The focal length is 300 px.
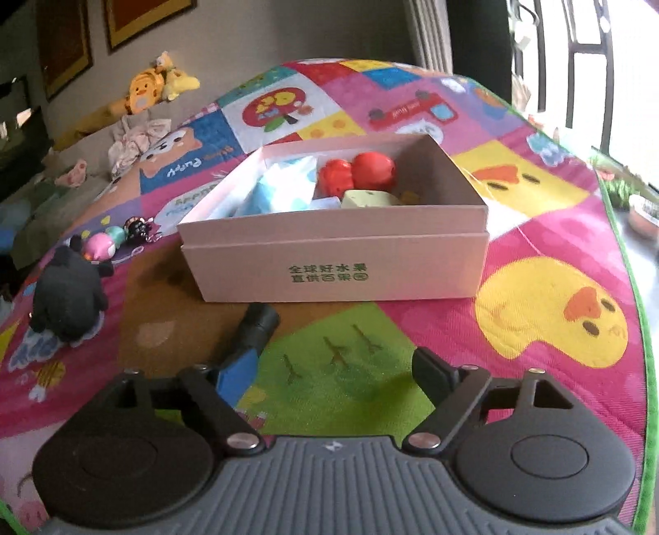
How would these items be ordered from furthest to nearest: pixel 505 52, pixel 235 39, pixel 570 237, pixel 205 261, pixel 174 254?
pixel 235 39
pixel 505 52
pixel 174 254
pixel 570 237
pixel 205 261

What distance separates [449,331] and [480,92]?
0.554 meters

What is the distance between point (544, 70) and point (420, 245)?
381.6cm

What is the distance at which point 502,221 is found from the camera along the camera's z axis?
0.857 ft

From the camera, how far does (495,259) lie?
0.220 meters

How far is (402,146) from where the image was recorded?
310mm

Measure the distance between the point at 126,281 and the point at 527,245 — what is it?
38.3 centimetres

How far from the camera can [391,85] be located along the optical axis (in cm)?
50.0

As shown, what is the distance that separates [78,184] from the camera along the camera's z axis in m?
1.223

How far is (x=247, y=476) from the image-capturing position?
0.154 feet

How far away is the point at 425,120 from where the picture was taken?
0.466 meters

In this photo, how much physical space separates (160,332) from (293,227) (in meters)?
0.131

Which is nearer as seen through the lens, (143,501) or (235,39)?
(143,501)

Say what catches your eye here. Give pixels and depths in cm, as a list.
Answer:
- black plush [69, 297]: 17.5 cm
- patchwork play mat [534, 230]: 24.2 cm
- open pink box [337, 268]: 18.6 cm
- blue packet [279, 188]: 22.0 cm
- pink ball [101, 247]: 28.8 cm

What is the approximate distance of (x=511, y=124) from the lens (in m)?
0.447

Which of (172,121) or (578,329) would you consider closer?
(578,329)

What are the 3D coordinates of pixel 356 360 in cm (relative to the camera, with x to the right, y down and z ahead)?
(1.3, 4.6, 16.8)

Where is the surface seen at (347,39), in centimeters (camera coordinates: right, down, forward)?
(6.5, -107.7, 108.1)
